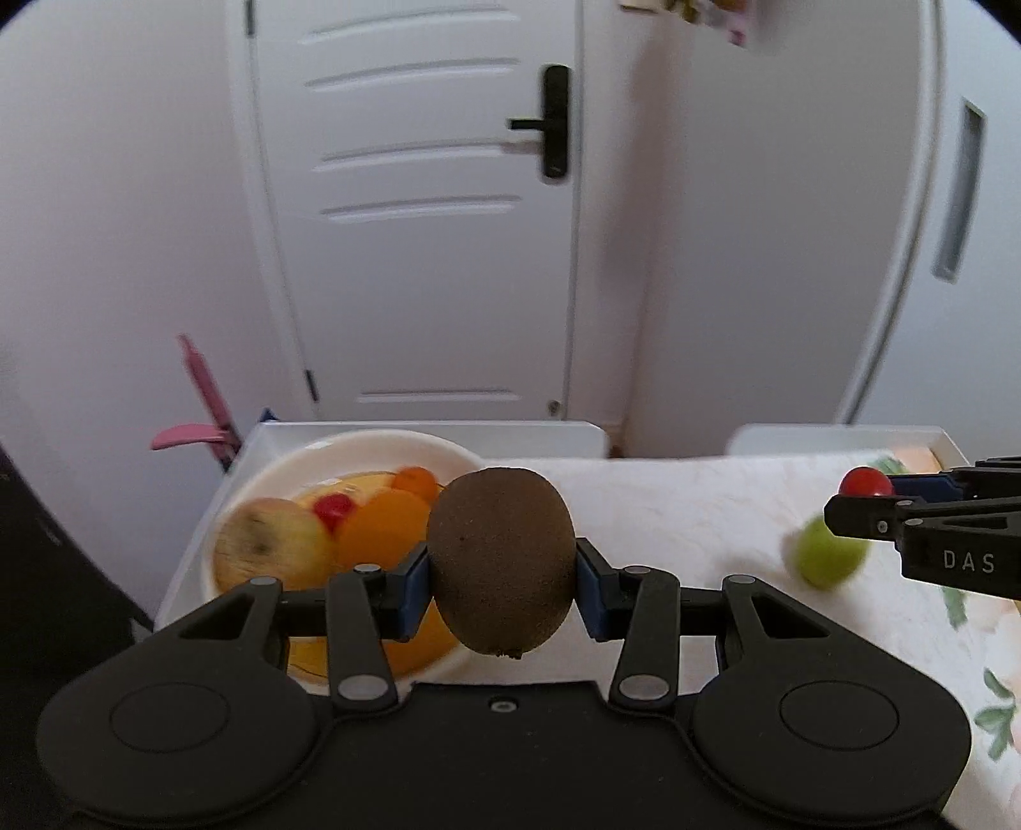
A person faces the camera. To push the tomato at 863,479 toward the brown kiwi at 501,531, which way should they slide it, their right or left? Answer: right
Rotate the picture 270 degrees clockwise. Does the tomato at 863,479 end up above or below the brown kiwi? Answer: above
